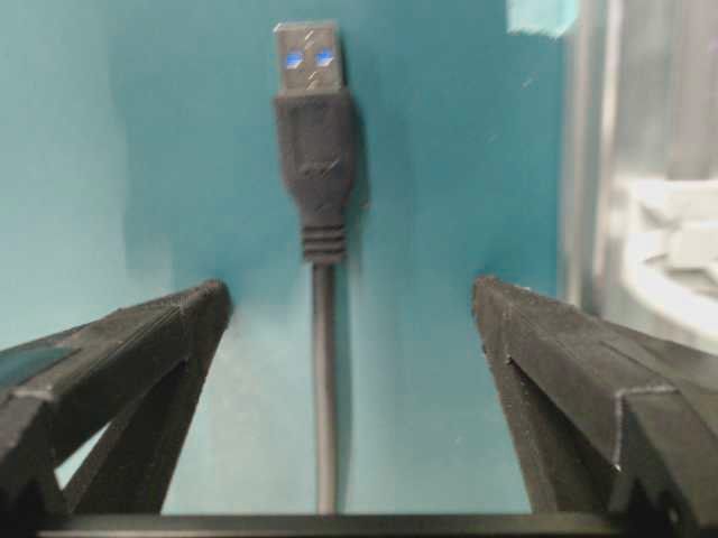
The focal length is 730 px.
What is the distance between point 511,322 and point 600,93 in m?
0.044

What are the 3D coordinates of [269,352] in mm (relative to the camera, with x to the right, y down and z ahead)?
(-20, 17, 174)

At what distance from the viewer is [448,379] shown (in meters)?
0.175

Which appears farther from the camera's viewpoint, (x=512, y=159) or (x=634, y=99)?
(x=512, y=159)

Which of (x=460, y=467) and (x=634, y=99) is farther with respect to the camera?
(x=460, y=467)

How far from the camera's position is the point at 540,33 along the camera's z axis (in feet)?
0.472

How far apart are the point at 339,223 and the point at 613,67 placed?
0.197 ft

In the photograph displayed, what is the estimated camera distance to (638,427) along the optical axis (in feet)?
0.266

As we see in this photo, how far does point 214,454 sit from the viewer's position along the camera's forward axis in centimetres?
18.6

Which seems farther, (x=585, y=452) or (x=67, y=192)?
(x=67, y=192)

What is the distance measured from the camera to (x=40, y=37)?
0.484ft

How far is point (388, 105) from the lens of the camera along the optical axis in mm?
151

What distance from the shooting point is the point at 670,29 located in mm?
121

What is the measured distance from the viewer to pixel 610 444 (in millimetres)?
89

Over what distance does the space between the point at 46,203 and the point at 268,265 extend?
1.99 inches

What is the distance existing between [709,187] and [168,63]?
0.350 feet

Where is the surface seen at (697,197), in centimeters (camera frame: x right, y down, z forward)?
(6.1, -1.5, 13.1)
